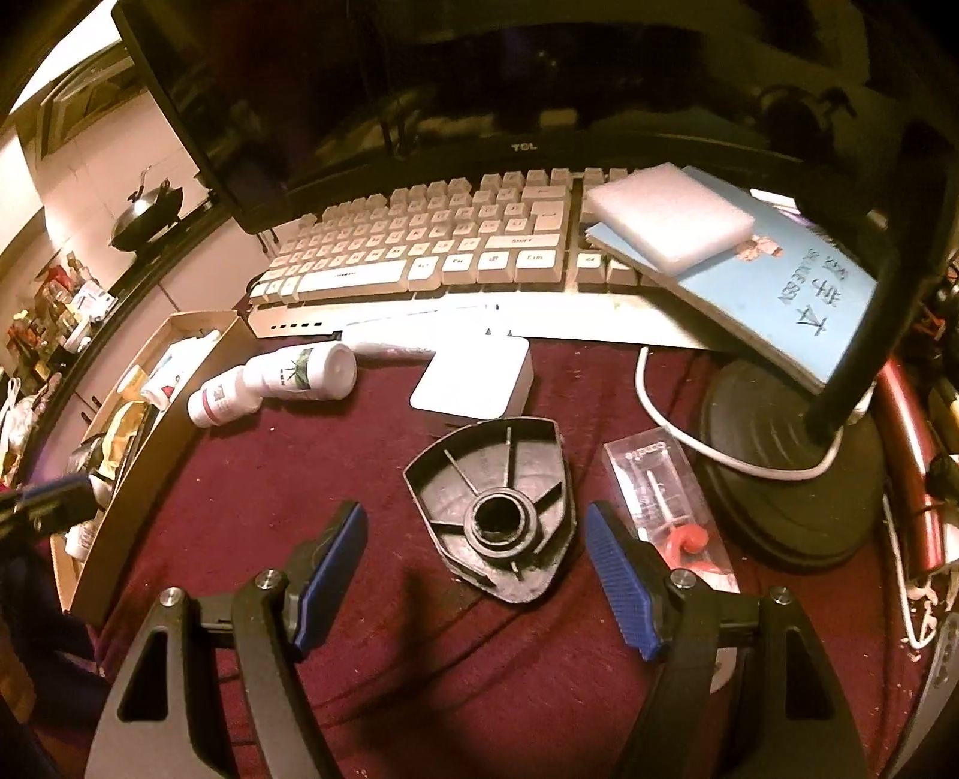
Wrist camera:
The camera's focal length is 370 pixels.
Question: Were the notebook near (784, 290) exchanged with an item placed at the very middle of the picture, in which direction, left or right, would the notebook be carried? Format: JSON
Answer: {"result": "left"}

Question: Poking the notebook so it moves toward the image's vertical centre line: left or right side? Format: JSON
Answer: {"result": "right"}

